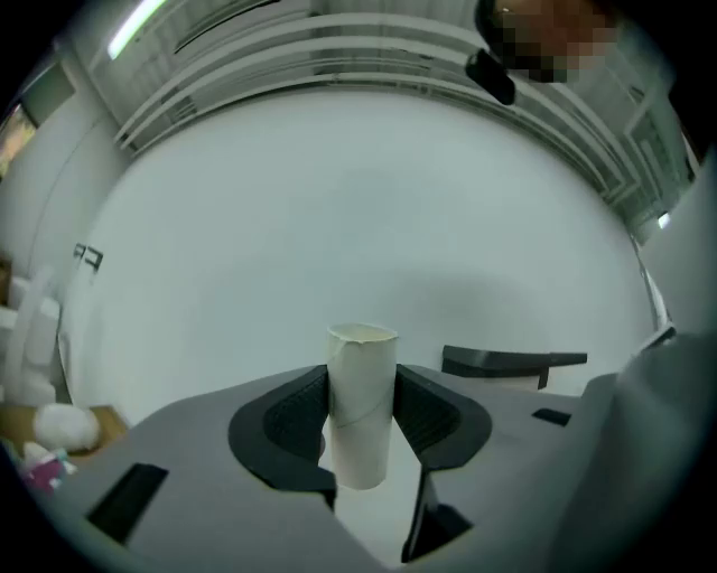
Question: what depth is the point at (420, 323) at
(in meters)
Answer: Roughly 0.276 meters.

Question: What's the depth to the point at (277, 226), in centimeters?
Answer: Roughly 34.8 centimeters.

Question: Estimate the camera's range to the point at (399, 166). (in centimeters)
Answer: Roughly 42.9 centimeters.

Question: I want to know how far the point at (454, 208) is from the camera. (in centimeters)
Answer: Roughly 37.3 centimeters.

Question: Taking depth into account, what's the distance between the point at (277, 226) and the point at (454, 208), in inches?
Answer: Roughly 16.9 inches.

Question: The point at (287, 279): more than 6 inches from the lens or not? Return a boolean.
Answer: True

